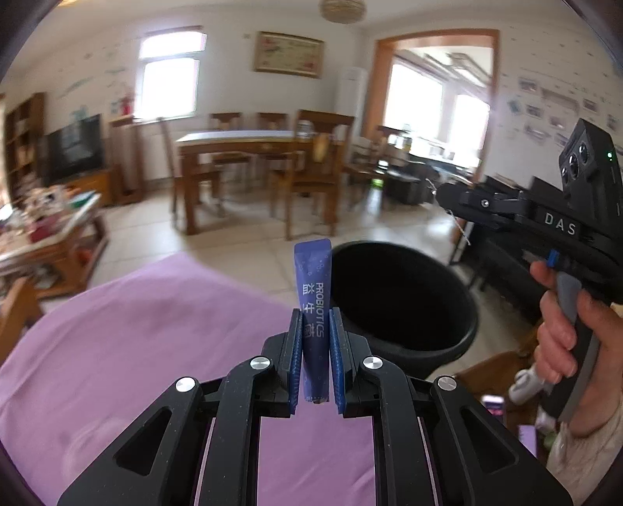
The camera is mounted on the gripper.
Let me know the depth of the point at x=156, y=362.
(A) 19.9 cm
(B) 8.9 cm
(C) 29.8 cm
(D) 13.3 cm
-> A
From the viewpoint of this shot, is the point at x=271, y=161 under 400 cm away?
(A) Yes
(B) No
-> A
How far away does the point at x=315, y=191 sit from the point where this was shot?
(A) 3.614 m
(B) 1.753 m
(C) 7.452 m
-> B
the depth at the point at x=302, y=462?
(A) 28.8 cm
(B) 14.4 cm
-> B
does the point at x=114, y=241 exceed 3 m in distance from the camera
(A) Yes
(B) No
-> B
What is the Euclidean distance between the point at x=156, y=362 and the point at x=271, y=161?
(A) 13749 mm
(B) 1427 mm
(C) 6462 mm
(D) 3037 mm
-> D
